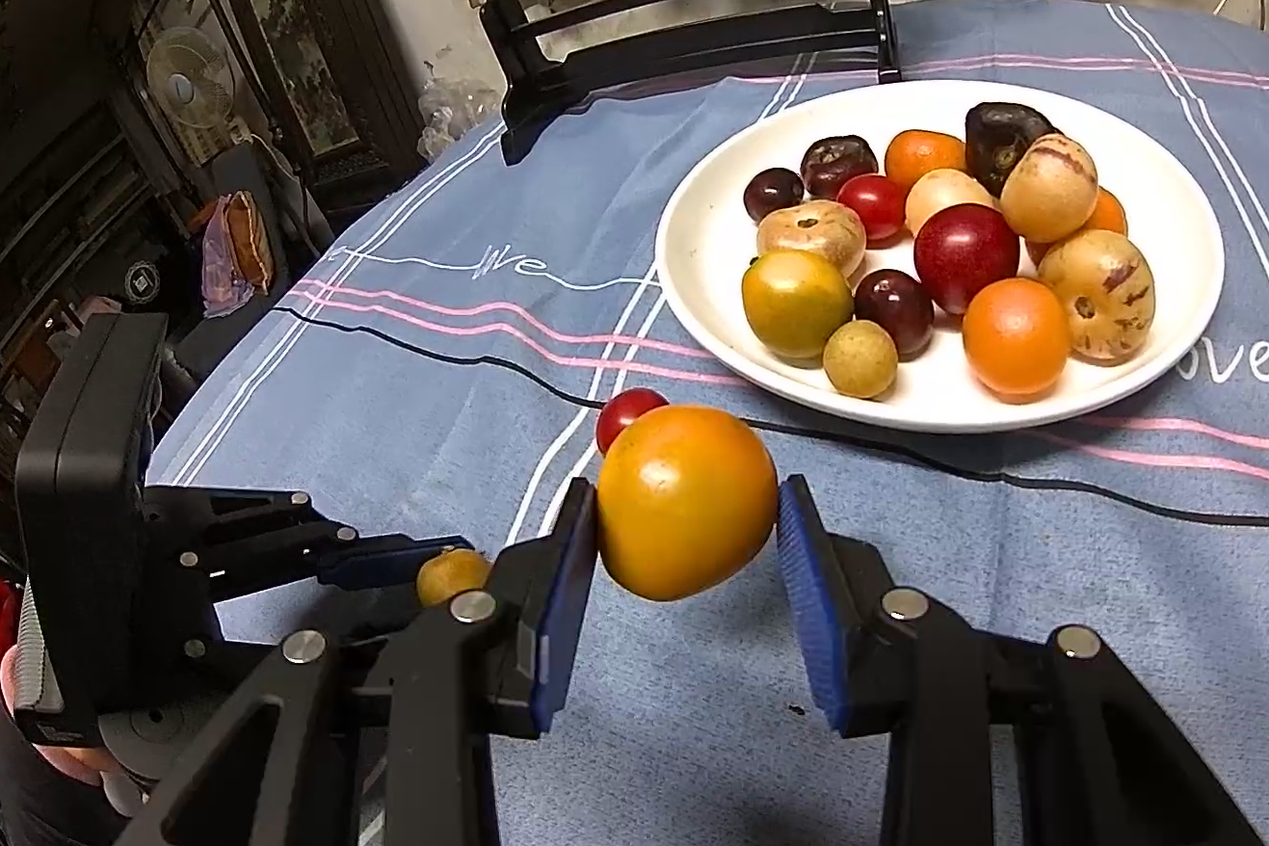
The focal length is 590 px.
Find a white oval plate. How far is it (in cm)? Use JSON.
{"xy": [707, 228], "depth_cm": 28.7}
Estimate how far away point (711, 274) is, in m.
0.265
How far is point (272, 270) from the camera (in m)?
1.606
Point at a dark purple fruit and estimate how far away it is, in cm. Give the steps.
Pixel: (889, 299)
Edges: (864, 277), (929, 339)
Span in the image = √((929 − 864)² + (339 − 277)²) = 90 px
Actual span ≈ 3.2 cm
Depth = focal length × actual span ÷ span in the image = 590 × 3.2 ÷ 90 = 21.0 cm
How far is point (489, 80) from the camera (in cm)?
138.7
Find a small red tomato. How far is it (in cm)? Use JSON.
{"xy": [873, 198], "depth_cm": 25.0}
